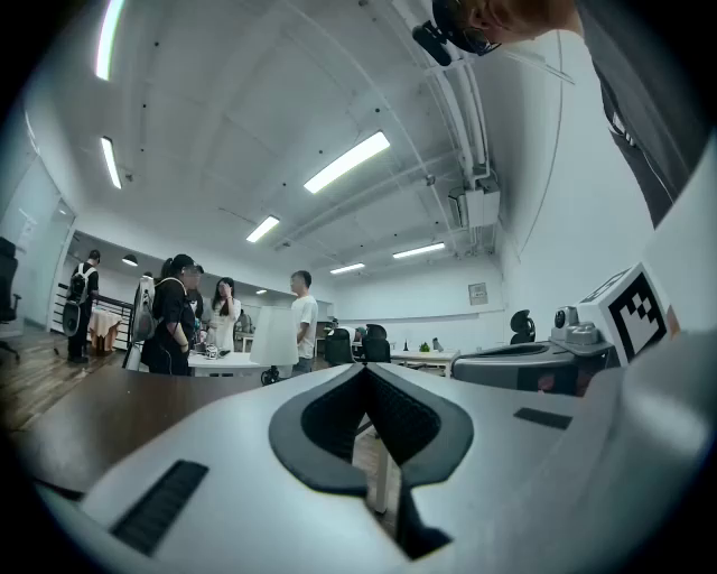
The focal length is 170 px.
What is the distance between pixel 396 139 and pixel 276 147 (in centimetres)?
177.1

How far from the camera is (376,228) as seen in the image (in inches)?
156.40

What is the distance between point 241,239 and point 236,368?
4.10 m

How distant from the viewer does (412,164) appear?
7.473ft

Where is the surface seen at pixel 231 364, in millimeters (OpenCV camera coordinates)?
(-954, 593, 997)

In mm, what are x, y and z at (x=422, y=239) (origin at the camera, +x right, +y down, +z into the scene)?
(1552, -1134, 4021)

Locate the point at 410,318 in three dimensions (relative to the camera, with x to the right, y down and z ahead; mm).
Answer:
(1450, 1008, 4776)

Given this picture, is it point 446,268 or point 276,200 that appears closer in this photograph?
point 276,200

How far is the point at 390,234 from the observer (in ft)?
13.88

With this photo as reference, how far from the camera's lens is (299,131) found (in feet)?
5.89

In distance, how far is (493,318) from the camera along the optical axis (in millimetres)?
3661

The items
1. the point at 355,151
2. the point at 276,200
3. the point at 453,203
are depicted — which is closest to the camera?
the point at 355,151

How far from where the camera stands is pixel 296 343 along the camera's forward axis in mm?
513

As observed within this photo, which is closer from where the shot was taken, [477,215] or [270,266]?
[477,215]

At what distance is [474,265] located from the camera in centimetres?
418.9

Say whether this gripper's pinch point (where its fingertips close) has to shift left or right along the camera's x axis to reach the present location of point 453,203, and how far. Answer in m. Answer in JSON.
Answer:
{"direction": "right", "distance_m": 1.448}

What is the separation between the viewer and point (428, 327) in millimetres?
4462

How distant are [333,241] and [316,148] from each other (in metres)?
2.68

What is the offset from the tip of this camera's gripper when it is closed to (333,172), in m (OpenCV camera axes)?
(-0.333, -1.376, 1.651)

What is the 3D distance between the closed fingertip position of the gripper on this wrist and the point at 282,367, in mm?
1078

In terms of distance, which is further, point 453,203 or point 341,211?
point 341,211

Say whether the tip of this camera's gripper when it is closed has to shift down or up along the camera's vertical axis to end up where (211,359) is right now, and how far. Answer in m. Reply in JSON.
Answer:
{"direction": "down", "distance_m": 0.527}

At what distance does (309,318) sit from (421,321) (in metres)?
3.79

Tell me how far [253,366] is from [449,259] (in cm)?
504.7

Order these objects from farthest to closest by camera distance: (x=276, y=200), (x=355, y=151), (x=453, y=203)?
1. (x=276, y=200)
2. (x=453, y=203)
3. (x=355, y=151)

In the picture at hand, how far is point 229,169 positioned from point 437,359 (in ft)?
14.29

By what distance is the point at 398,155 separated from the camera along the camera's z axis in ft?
7.05
